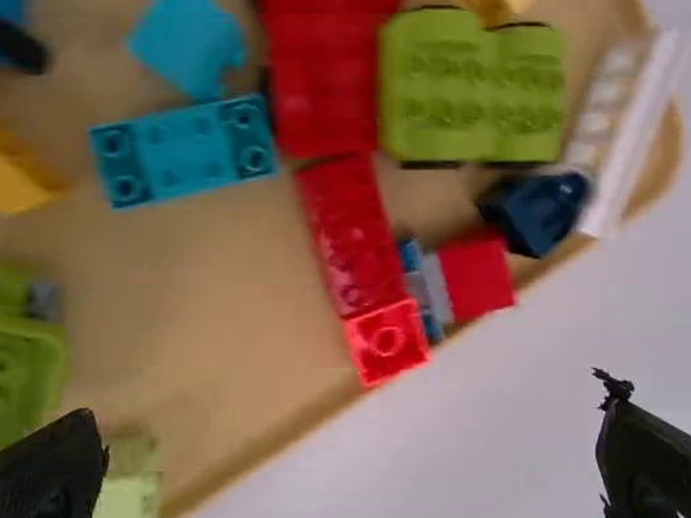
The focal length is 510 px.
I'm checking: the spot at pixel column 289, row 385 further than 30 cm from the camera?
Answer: no
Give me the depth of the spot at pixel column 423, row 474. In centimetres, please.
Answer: 26.9
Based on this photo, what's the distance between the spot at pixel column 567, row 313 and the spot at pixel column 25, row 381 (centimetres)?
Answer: 25.4
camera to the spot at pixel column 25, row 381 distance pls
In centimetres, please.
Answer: 18.9
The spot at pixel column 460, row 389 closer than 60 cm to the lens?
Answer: yes
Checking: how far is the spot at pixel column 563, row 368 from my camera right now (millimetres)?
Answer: 280
